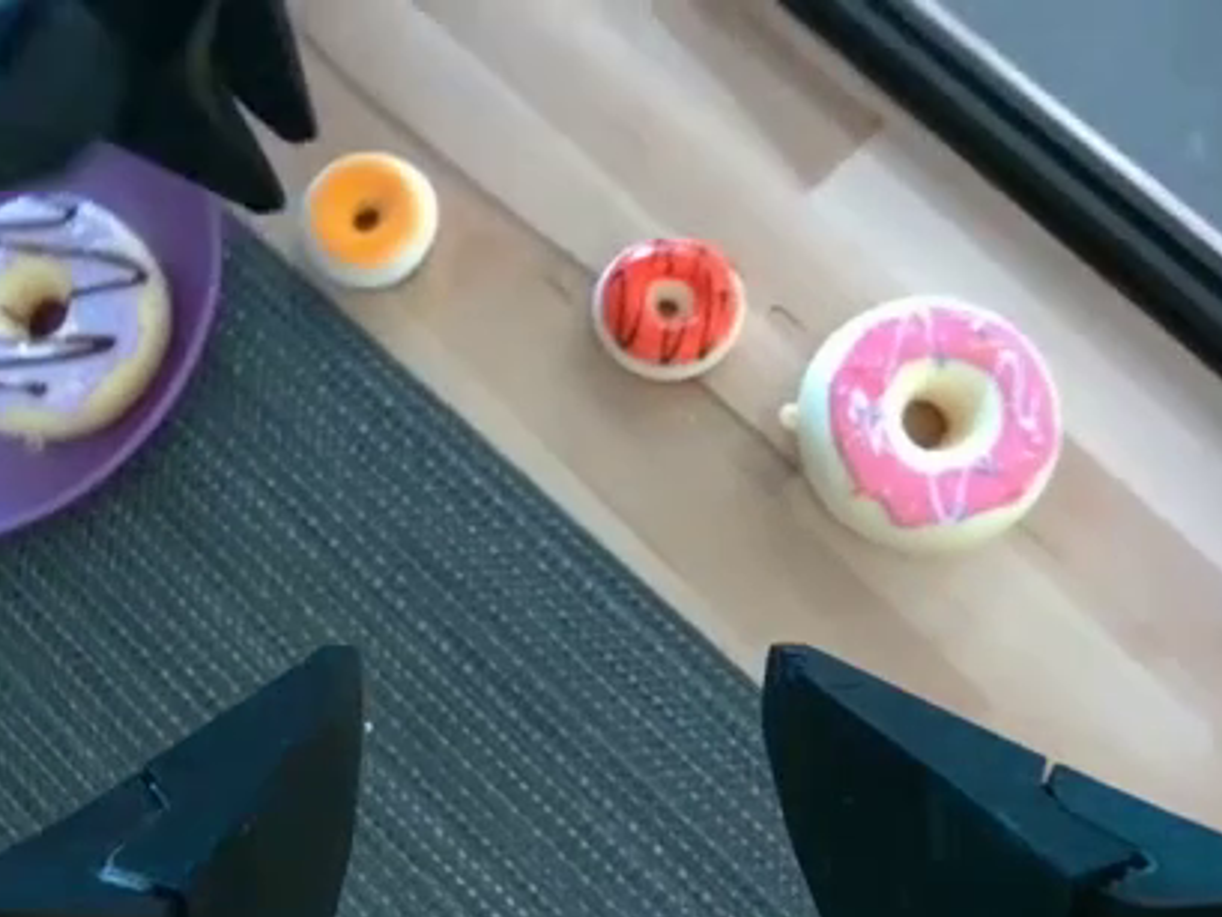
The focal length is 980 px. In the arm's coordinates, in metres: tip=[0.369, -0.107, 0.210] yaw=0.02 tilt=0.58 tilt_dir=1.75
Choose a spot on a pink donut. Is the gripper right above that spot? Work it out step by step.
Pink donut: pixel (924, 419)
Going straight down, the gripper lands at: (590, 732)
Offset right in the picture ≈ 0.112 m
Offset up in the picture ≈ 0.103 m
Picture right, in the arm's axes = (cos(yaw), sin(yaw)) = (cos(0.02), sin(0.02)) = (1.000, 0.020)
Picture up, in the arm's axes = (-sin(yaw), cos(yaw)) = (-0.020, 1.000)
Move = offset right * picture right + offset up * picture up = 0.112 * (1.000, 0.020) + 0.103 * (-0.020, 1.000) = (0.110, 0.105) m
New position = tip + move = (0.369, -0.107) + (0.110, 0.105) = (0.479, -0.002) m
Length of the move = sqrt(0.110^2 + 0.105^2) = 0.152 m
Lined up (within 0.02 m)? 0.152 >= 0.02, so no
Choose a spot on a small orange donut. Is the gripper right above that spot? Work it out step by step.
Small orange donut: pixel (368, 219)
Going straight down, the gripper lands at: (590, 732)
Offset right in the picture ≈ -0.076 m
Offset up in the picture ≈ 0.179 m
Picture right, in the arm's axes = (cos(yaw), sin(yaw)) = (cos(0.02), sin(0.02)) = (1.000, 0.020)
Picture up, in the arm's axes = (-sin(yaw), cos(yaw)) = (-0.020, 1.000)
Move = offset right * picture right + offset up * picture up = -0.076 * (1.000, 0.020) + 0.179 * (-0.020, 1.000) = (-0.080, 0.177) m
New position = tip + move = (0.369, -0.107) + (-0.080, 0.177) = (0.289, 0.070) m
Length of the move = sqrt((-0.080)^2 + 0.177^2) = 0.194 m
Lined up (within 0.02 m)? 0.194 >= 0.02, so no
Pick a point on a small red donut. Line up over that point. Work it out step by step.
Small red donut: pixel (670, 306)
Going straight down, the gripper lands at: (590, 732)
Offset right in the picture ≈ 0.030 m
Offset up in the picture ≈ 0.145 m
Picture right, in the arm's axes = (cos(yaw), sin(yaw)) = (cos(0.02), sin(0.02)) = (1.000, 0.020)
Picture up, in the arm's axes = (-sin(yaw), cos(yaw)) = (-0.020, 1.000)
Move = offset right * picture right + offset up * picture up = 0.030 * (1.000, 0.020) + 0.145 * (-0.020, 1.000) = (0.027, 0.146) m
New position = tip + move = (0.369, -0.107) + (0.027, 0.146) = (0.396, 0.039) m
Length of the move = sqrt(0.027^2 + 0.146^2) = 0.148 m
Already lined up (within 0.02 m)? 0.148 >= 0.02, so no
